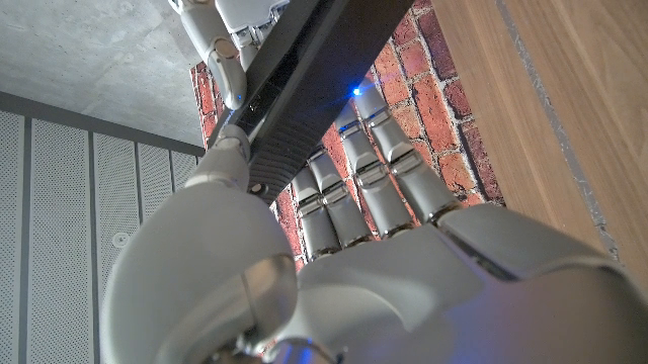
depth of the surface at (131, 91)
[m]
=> Approximately 1.057 meters.
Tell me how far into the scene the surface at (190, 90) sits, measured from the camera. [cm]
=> Approximately 114.8 centimeters.
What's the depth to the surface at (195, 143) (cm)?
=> Approximately 161.9 centimeters.
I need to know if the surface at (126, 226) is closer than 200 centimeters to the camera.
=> Yep.
